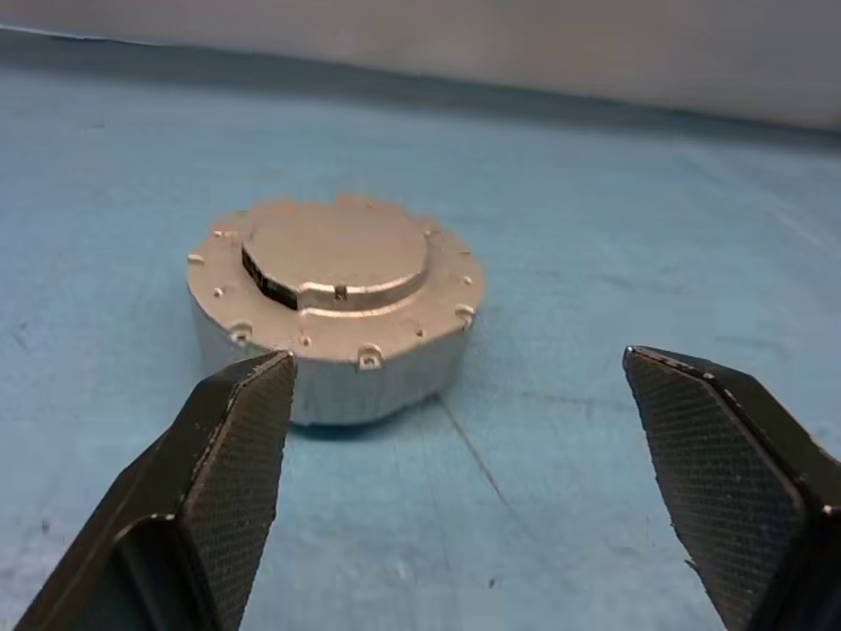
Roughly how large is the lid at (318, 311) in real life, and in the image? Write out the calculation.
Physical size: about 9.8 cm
Opposite edges: (197, 319), (479, 302)
Size in pixels = sqrt((479 - 197)^2 + (319 - 302)^2) = 283 px
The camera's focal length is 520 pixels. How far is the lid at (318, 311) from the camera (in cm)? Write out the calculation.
Depth = focal length * physical size / size in pixels = 520 * 9.8 / 283 = 18.0 cm
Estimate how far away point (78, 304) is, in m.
0.22
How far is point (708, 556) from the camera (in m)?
0.08
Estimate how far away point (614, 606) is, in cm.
16.1
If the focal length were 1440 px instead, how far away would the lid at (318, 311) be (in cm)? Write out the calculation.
Depth = focal length * physical size / size in pixels = 1440 * 9.8 / 283 = 49.9 cm
